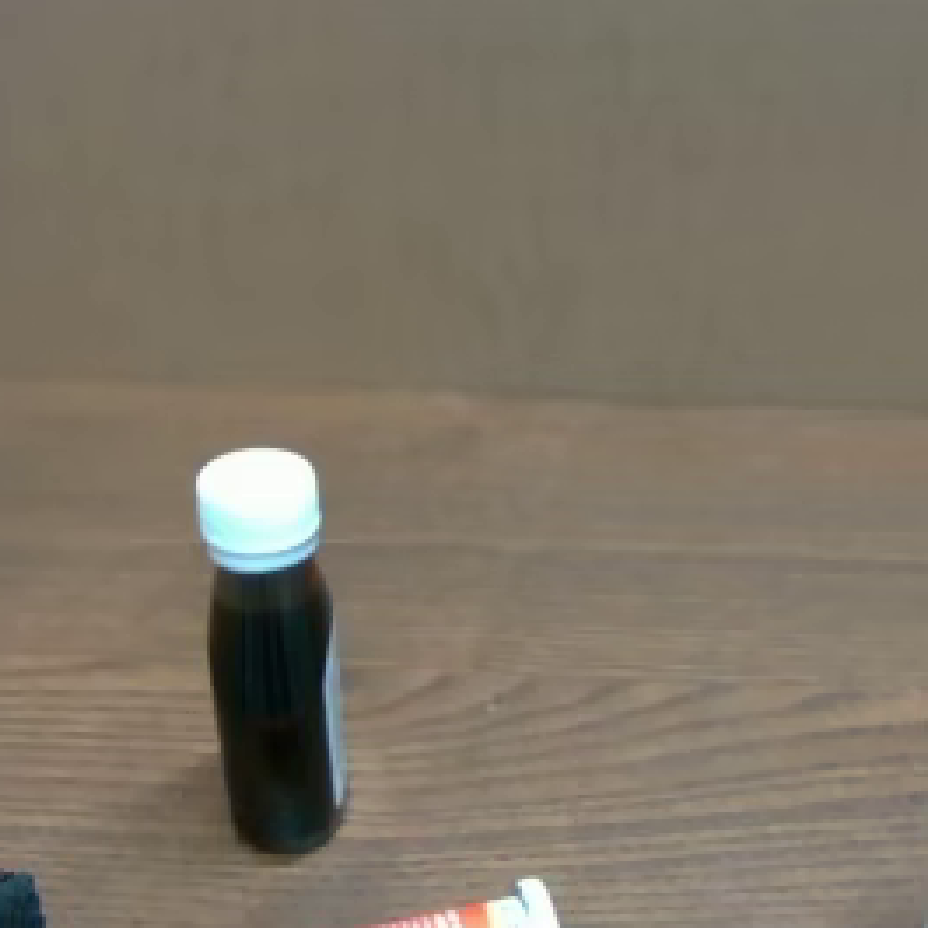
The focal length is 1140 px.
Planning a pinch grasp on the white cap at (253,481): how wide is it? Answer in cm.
Approx. 2.8 cm

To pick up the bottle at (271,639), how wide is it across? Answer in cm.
Approx. 3.1 cm

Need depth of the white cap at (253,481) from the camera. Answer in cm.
Approx. 28.4 cm

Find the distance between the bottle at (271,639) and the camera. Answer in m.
Approx. 0.291 m

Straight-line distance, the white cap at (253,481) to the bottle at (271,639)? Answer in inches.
Approx. 1.6 in

